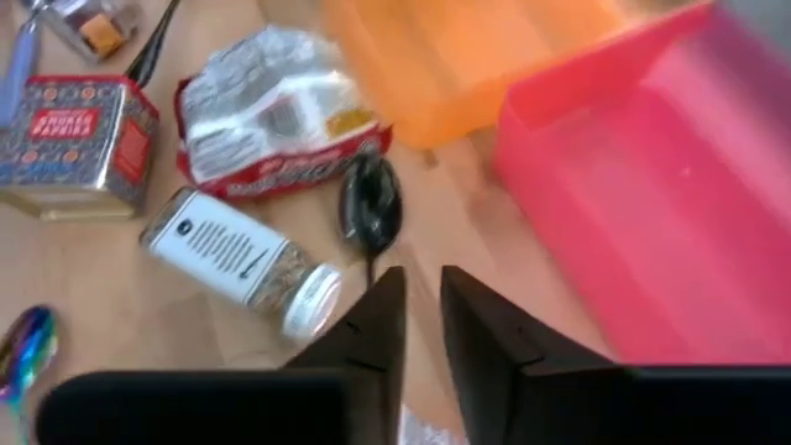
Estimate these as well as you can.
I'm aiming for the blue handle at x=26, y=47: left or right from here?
From the hand's current position, the blue handle at x=26, y=47 is to the left.
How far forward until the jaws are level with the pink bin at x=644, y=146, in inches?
Counting only the direction the gripper points, the pink bin at x=644, y=146 is ahead of the jaw tips by 8.2 in.
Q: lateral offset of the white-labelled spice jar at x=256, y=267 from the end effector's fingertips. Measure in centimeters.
The left-right offset of the white-labelled spice jar at x=256, y=267 with respect to the end effector is 8.3 cm to the left.
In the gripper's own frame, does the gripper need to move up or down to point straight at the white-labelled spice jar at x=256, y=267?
In the end effector's frame, the vertical direction toward the white-labelled spice jar at x=256, y=267 is down.
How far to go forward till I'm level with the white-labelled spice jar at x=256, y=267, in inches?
The fingertips would draw level with the white-labelled spice jar at x=256, y=267 after a forward move of 3.7 in.
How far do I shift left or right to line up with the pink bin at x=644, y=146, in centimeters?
The TCP must translate sideways to align with the pink bin at x=644, y=146, by 17.9 cm to the right.
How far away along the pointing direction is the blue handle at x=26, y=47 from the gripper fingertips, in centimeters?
For the fingertips to be even with the blue handle at x=26, y=47, the arm must advance 23.7 cm.
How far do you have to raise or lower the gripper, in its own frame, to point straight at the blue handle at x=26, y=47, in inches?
The up/down move of the end effector in its own frame that lines it up with the blue handle at x=26, y=47 is 2.8 in up.
